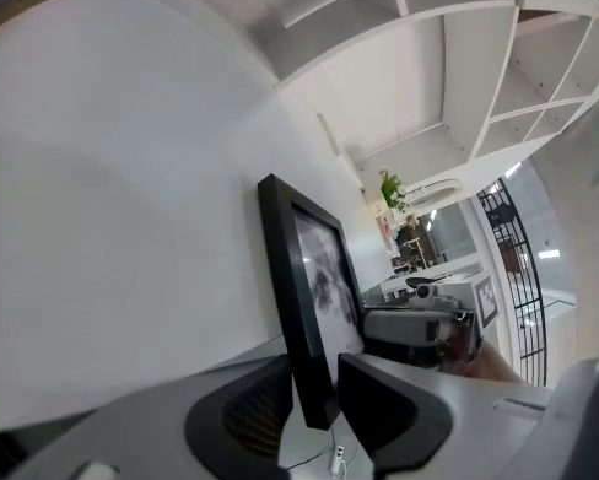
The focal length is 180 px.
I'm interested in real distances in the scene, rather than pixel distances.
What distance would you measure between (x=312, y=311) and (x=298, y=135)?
0.941ft

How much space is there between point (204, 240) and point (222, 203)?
1.14 inches

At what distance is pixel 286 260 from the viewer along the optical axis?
0.118 metres

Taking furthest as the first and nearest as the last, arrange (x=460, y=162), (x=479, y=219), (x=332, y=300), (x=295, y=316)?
(x=479, y=219) > (x=460, y=162) > (x=332, y=300) > (x=295, y=316)

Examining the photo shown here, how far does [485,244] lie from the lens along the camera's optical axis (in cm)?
297.2

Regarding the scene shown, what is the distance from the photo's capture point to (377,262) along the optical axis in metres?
0.475

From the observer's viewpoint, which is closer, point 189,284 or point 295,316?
point 189,284

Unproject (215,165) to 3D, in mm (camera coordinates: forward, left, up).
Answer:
(112, 53, 48)

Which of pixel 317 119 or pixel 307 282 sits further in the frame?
pixel 317 119

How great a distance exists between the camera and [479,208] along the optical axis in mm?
3132

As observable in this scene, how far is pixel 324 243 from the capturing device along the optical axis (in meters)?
0.149

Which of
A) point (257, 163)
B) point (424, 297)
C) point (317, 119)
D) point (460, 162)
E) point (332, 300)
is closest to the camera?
point (332, 300)

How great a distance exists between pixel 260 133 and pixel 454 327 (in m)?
0.286

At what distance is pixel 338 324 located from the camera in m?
0.124

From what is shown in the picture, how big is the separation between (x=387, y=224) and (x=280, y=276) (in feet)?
5.023

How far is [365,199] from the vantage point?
30.00 inches

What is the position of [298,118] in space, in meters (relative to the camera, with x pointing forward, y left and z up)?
(0.348, 0.005, 0.246)

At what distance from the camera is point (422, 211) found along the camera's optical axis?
80.03 inches

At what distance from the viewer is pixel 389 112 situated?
65.2 centimetres

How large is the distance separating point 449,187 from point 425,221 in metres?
3.184

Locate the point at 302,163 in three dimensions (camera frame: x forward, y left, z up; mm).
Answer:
(250, -3, 105)

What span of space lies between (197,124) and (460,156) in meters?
1.022

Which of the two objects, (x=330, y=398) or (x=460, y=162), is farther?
(x=460, y=162)
